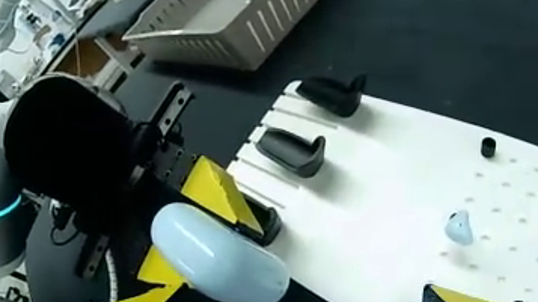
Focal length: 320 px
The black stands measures three centimetres across.
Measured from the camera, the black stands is twenty-three centimetres away.
